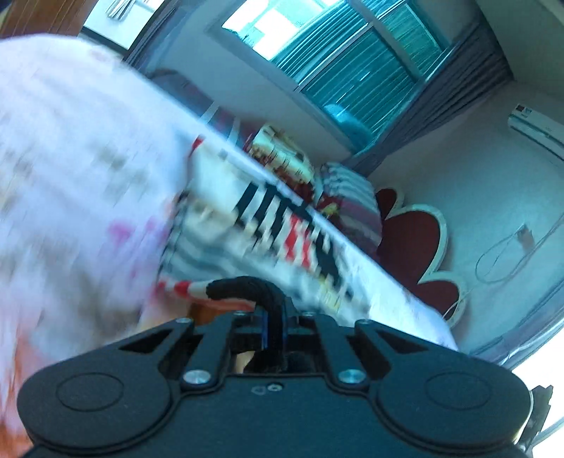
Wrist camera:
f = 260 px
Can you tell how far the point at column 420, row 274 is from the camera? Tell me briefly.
Looks like 1.5 m.
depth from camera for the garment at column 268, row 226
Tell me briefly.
Around 0.4 m.
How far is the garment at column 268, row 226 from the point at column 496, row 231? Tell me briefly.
The distance is about 1.6 m.
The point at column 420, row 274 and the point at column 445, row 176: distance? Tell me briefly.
About 0.9 m apart.
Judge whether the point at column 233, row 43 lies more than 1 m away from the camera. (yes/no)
yes
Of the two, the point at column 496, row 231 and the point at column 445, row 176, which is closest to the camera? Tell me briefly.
Should be the point at column 496, row 231.
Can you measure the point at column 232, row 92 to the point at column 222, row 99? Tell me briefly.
Best guess: 0.1 m.
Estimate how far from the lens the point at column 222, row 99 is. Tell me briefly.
Maybe 1.7 m.
